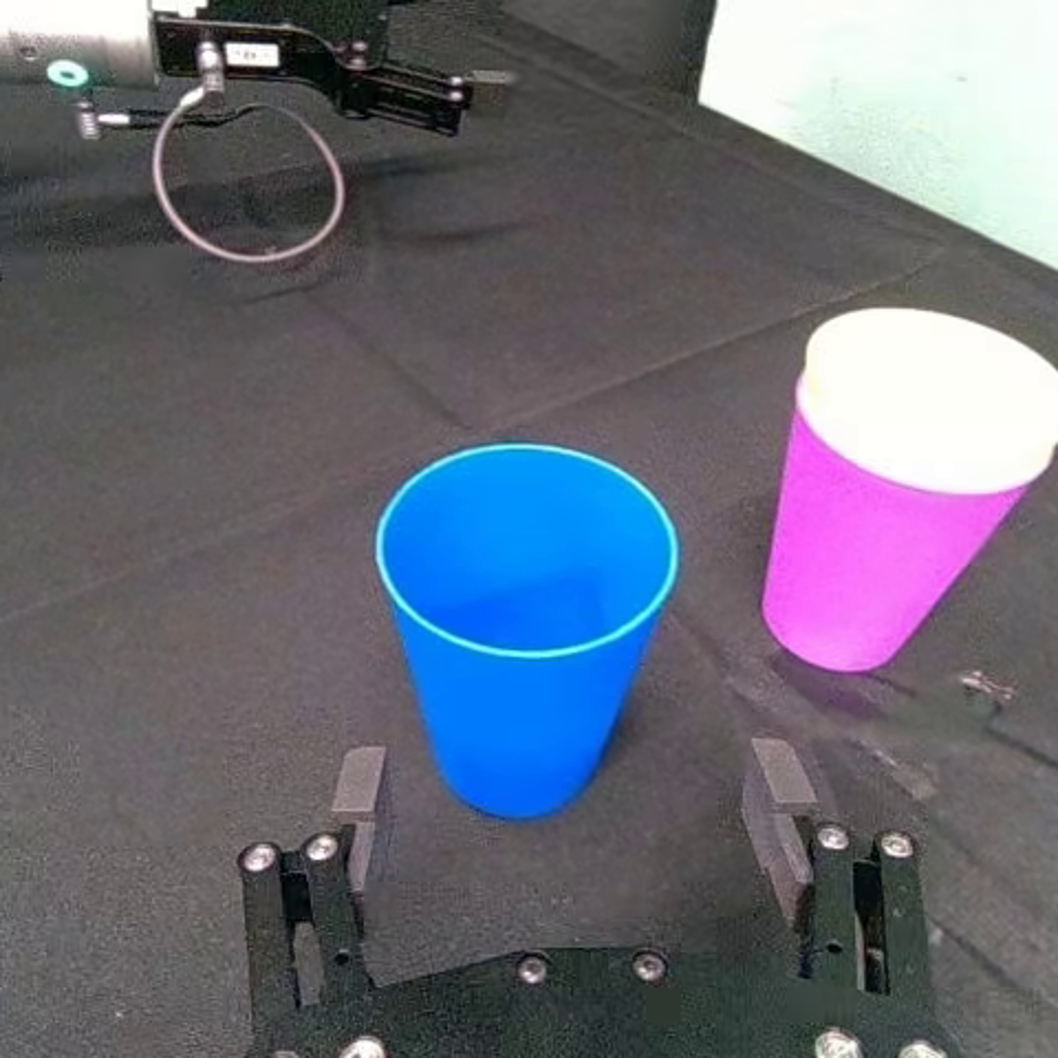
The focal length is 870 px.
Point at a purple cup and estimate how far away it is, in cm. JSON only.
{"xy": [929, 417], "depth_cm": 20.8}
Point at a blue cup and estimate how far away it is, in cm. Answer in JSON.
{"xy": [527, 556], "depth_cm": 23.0}
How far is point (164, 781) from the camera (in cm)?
23.1
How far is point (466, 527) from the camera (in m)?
0.218
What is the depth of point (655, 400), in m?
0.364
